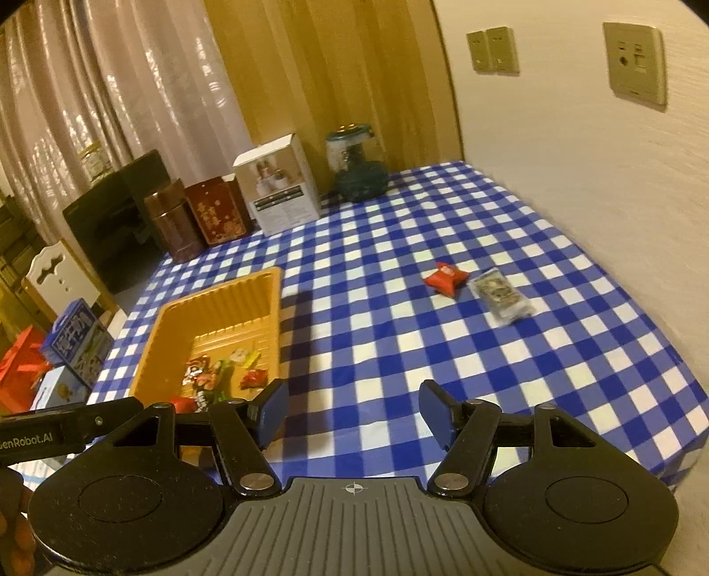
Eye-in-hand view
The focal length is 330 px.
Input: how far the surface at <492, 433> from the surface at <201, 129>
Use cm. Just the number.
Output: 176.3
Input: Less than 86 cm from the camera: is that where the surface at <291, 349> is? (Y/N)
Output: Y
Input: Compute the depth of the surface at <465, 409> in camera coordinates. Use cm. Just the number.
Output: 9.2
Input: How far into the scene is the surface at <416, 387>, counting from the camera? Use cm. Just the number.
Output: 33.2
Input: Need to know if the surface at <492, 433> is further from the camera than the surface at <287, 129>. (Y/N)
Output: N
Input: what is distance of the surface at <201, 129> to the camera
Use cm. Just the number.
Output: 135.9
